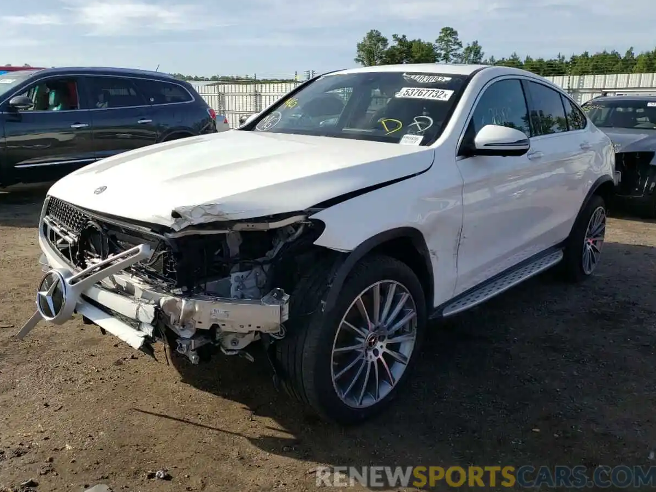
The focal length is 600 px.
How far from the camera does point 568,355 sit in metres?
4.12

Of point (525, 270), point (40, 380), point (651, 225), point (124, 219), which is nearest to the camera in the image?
point (124, 219)

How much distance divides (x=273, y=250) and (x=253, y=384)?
3.74 feet

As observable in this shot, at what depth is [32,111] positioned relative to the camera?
8.27m

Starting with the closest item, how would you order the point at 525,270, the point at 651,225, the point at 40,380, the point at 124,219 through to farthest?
the point at 124,219 < the point at 40,380 < the point at 525,270 < the point at 651,225

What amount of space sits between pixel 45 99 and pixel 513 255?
7.06 metres

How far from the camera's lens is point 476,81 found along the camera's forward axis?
395 centimetres

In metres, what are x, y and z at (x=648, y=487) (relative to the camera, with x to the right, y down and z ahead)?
(1.48, 1.12, 2.79)

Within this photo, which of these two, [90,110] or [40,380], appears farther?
[90,110]

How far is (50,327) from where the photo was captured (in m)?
4.29

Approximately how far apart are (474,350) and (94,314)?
248 cm

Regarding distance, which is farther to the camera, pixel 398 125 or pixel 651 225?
pixel 651 225

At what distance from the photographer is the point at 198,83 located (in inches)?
976

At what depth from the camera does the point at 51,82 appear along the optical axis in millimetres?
8479

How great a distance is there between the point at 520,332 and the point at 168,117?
7025 millimetres

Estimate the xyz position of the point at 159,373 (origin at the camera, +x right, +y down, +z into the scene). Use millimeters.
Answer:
(-1041, 785, 3707)

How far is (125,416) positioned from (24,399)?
62 centimetres

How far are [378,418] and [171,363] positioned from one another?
1.40m

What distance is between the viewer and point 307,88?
15.8ft

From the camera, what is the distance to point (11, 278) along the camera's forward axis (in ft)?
17.2

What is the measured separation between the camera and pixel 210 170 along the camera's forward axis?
308cm

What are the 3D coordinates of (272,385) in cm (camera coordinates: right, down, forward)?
(-33, 83, 356)

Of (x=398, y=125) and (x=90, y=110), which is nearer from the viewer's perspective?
(x=398, y=125)
